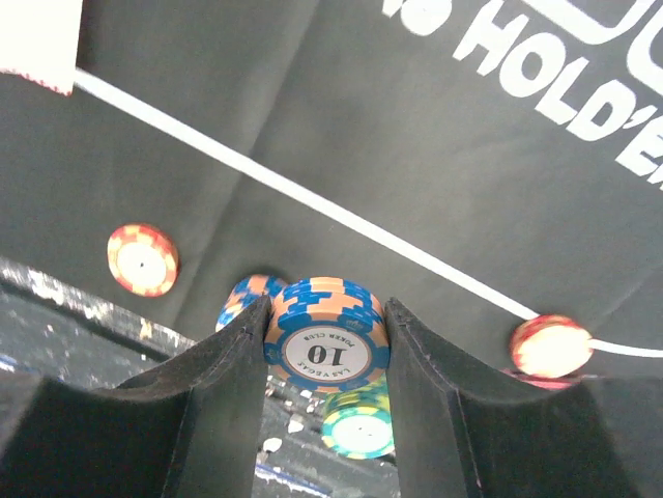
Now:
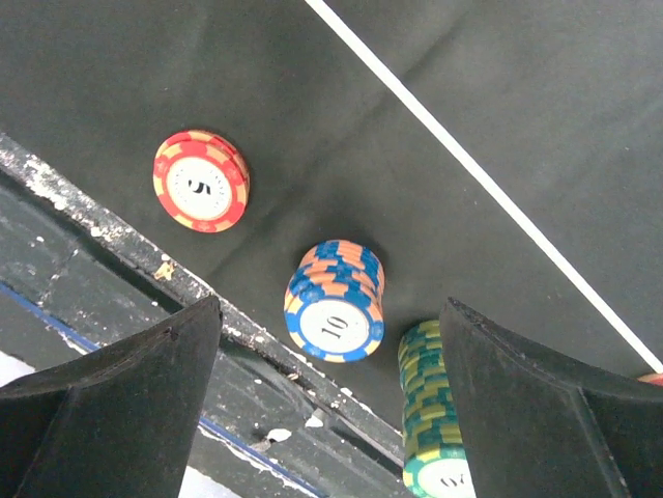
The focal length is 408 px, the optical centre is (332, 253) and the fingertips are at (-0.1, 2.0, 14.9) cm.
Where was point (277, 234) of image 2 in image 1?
[208, 284]
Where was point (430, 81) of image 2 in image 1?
[272, 150]
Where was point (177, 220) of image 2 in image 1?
[134, 292]
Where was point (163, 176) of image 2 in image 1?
[115, 263]
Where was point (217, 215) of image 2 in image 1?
[159, 281]
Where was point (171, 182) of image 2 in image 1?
[121, 266]
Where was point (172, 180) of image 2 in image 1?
[121, 264]
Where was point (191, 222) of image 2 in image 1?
[143, 291]
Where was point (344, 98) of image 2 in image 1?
[218, 180]
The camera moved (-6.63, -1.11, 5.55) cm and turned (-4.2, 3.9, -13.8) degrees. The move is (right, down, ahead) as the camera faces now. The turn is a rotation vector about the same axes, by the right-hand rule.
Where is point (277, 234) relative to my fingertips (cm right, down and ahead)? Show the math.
Same point in image 1: (208, 284)
Lens distortion: small
Corrected for the turn = (208, 284) rotated by (4.2, -3.9, 13.8) degrees = (177, 220)
Disparity in x = 177 - 277 = -100 px
Pixels from centre = 177 - 332 = -155 px
Depth = (focal length * move right - pixels from centre * move ahead) / disparity = (408 * (-6.63) - (-155) * 5.55) / (-100) = (-2705.04 - (-860.25)) / (-100) = -1844.79 / (-100) = 18.4 cm
Right of the camera = (x - centre x) * depth / focal length = (277 - 332) * 18.4 / 408 = -2.5 cm
Down from the camera = (y - centre y) * depth / focal length = (234 - 253) * 18.4 / 408 = -0.9 cm
From the fingertips = (right, down, depth) - fingertips = (-2.5, -0.9, 18.4) - (-0.1, 2.0, 14.9) = (-2.4, -2.9, 3.5) cm
Between the fingers? no
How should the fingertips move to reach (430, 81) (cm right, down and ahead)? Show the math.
Same point in image 1: (272, 150)
Lens distortion: small
Corrected for the turn = (272, 150) rotated by (4.2, -3.9, 13.8) degrees = (273, 101)
Disparity in x = 273 - 430 = -157 px
Pixels from centre = 273 - 332 = -59 px
Depth = (focal length * move right - pixels from centre * move ahead) / disparity = (408 * (-6.63) - (-59) * 5.55) / (-157) = (-2705.04 - (-327.45)) / (-157) = -2377.59 / (-157) = 15.1 cm
Right of the camera = (x - centre x) * depth / focal length = (430 - 332) * 15.1 / 408 = 3.6 cm
Down from the camera = (y - centre y) * depth / focal length = (81 - 253) * 15.1 / 408 = -6.4 cm
From the fingertips = (right, down, depth) - fingertips = (3.6, -6.4, 15.1) - (-0.1, 2.0, 14.9) = (3.7, -8.4, 0.2) cm
Between the fingers? no
